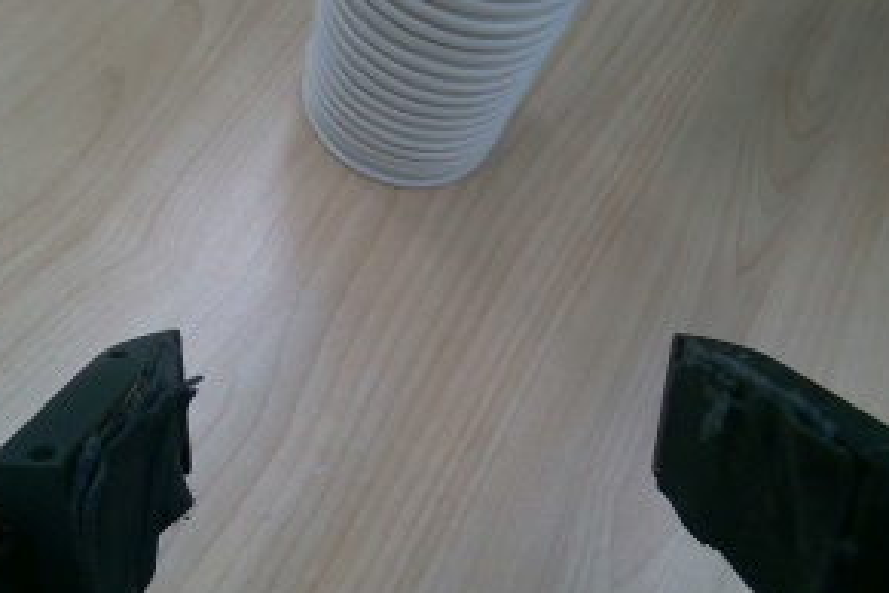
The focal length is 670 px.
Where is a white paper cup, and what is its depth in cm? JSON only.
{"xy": [423, 65], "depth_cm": 17.7}
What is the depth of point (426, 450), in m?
0.200
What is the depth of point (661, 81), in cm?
26.7
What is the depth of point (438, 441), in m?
0.202
